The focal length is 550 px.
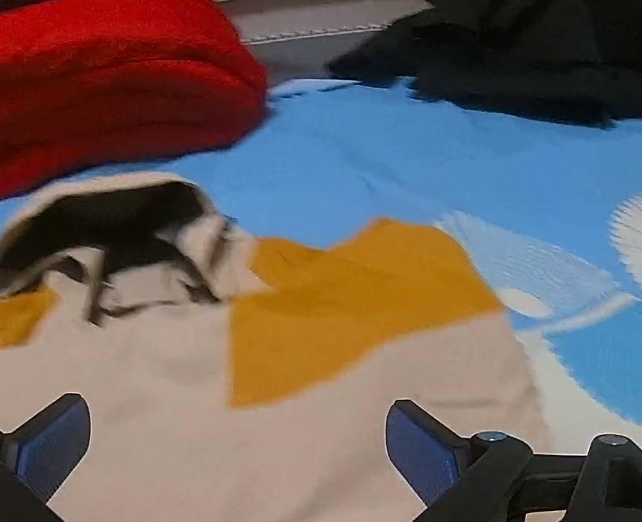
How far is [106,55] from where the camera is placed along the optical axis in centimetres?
63.3

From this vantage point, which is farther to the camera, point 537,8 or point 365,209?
point 537,8

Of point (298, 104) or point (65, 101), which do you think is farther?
point (298, 104)

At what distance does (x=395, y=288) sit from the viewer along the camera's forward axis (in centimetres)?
45.2

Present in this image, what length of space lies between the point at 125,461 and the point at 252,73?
59.8 centimetres

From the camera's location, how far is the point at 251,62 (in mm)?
771

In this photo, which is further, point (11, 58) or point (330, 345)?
point (11, 58)

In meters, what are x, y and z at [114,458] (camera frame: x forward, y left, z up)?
(0.347, 0.141, -0.138)

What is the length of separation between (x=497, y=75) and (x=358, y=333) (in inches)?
24.73

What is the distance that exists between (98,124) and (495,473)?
2.420 ft

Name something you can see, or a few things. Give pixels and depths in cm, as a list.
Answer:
- bed [392, 165]: 71.2 cm

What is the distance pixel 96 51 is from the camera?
62.4 cm

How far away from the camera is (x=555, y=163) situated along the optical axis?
705mm

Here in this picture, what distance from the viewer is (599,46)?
0.805 m

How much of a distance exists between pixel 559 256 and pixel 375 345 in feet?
0.848

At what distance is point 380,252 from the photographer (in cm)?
47.2

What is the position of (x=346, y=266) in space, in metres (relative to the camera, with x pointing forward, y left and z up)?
(0.478, -0.022, -0.005)

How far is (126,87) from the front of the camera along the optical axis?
67.3 centimetres
